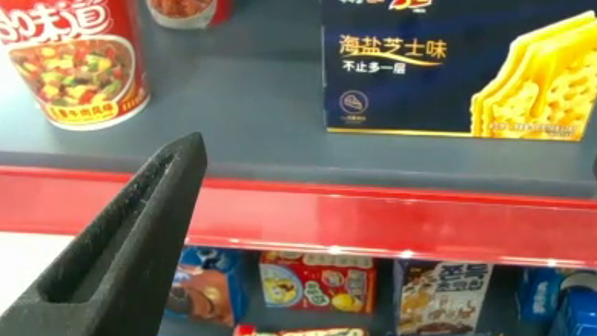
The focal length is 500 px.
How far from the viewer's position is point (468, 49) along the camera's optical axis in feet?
0.848

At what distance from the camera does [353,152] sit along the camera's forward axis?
28.6cm

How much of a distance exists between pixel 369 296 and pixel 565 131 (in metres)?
0.410

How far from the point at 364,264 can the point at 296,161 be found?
0.361 meters

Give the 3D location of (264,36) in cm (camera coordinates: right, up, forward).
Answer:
(-2.5, 10.4, 40.6)

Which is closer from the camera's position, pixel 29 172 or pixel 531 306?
pixel 29 172

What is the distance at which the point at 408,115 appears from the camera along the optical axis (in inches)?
11.44

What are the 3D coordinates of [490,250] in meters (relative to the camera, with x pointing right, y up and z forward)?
(0.105, -0.045, 0.263)

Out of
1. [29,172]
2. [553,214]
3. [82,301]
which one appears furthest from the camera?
[29,172]

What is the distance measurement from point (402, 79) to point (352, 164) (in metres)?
0.056

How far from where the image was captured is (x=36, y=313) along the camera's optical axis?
8.0 centimetres

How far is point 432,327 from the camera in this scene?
23.74 inches

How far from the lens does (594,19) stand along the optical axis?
23.5cm

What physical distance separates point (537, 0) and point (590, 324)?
15.84 inches

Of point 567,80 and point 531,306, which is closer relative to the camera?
point 567,80

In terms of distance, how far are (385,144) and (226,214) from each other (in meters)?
0.099

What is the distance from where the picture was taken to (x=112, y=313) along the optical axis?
0.275ft

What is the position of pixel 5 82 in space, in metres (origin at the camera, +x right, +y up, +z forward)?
(-0.201, 0.059, 0.373)

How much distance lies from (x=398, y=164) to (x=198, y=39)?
0.215 metres

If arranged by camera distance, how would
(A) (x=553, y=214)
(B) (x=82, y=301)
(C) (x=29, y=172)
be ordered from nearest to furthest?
(B) (x=82, y=301) → (A) (x=553, y=214) → (C) (x=29, y=172)

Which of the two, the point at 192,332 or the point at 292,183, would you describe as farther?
the point at 192,332

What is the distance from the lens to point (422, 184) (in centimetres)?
26.5

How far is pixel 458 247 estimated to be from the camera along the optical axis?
0.265m
